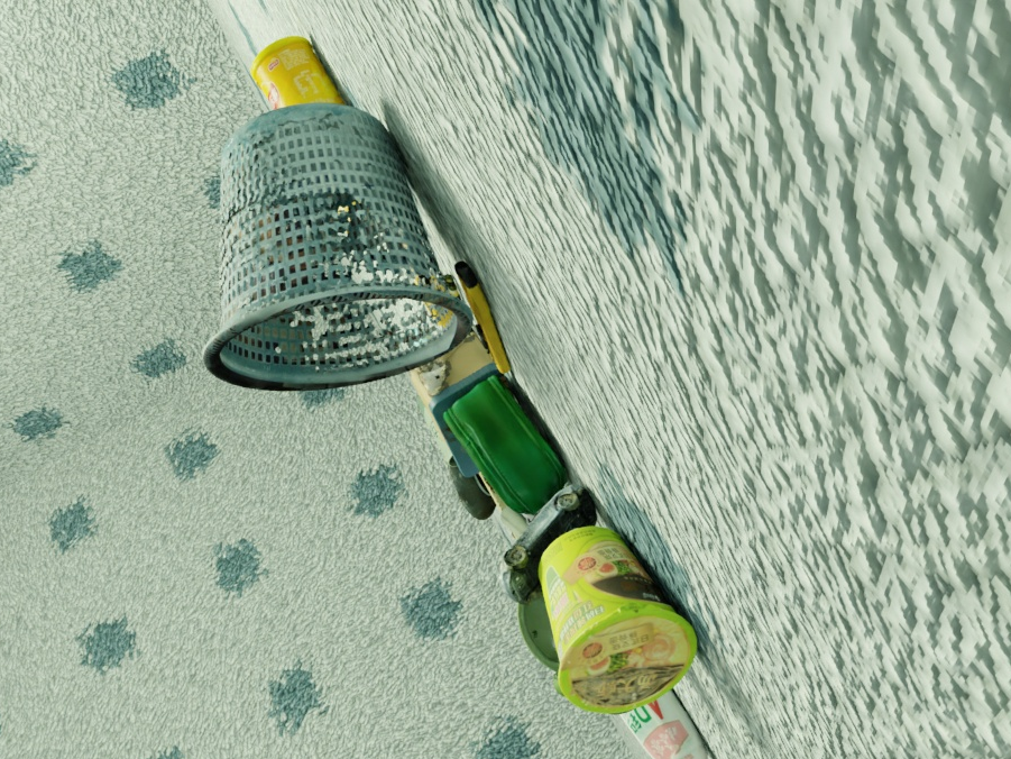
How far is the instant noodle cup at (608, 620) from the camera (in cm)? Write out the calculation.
Endpoints: (605, 527), (605, 713)
Physical span ≈ 15.1 cm
Span in the image = 713 - 527 = 186 px
Focal length ≈ 1030 px
Distance = focal length × physical span / span in the image = 1030 × 15.1 / 186 = 83.6 cm
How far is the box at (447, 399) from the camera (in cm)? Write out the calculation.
Endpoints: (476, 334), (445, 459)
Physical span ≈ 13.8 cm
Span in the image = √((476 - 445)² + (459 - 334)²) = 129 px
Distance = focal length × physical span / span in the image = 1030 × 13.8 / 129 = 110.2 cm
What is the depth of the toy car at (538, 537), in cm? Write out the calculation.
Endpoints: (589, 491), (505, 588)
Physical span ≈ 11.4 cm
Span in the image = √((589 - 505)² + (588 - 491)²) = 128 px
Distance = focal length × physical span / span in the image = 1030 × 11.4 / 128 = 91.7 cm
